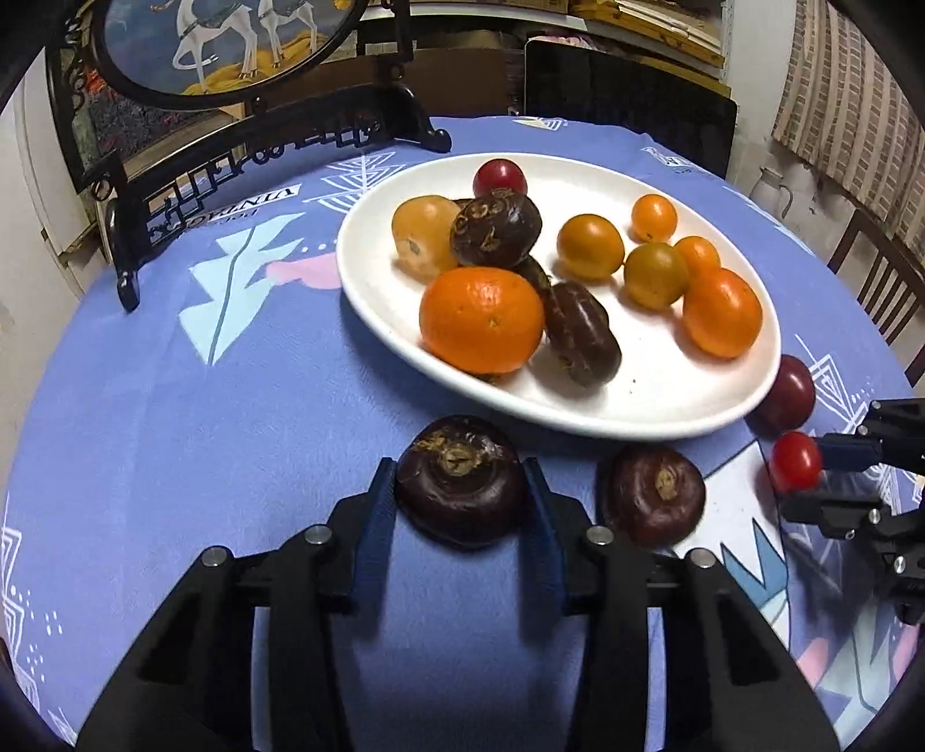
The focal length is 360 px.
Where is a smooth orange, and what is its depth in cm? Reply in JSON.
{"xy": [480, 319], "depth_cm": 10.8}
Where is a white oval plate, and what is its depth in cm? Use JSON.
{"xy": [666, 390], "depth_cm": 14.0}
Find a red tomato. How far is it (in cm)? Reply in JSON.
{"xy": [499, 173], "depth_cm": 20.5}
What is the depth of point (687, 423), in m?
0.10
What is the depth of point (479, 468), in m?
0.11
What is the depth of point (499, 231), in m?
0.13
